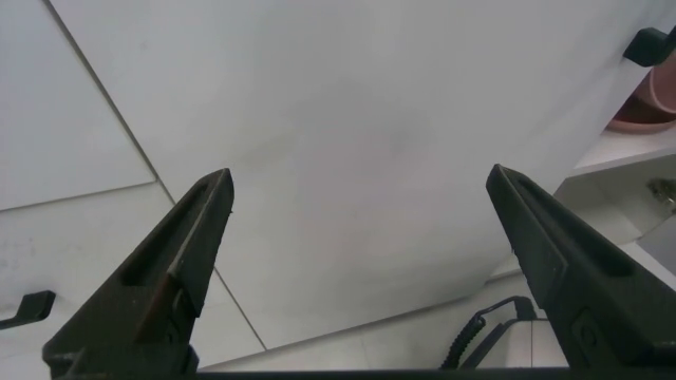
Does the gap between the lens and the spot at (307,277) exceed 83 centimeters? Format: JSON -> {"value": false}
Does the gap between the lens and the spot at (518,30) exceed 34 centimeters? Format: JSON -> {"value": false}
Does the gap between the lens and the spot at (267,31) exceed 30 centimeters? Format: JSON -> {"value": false}
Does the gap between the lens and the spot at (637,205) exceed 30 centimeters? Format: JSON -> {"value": true}
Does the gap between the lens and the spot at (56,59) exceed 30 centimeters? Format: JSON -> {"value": false}
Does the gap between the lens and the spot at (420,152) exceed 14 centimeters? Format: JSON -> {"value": true}
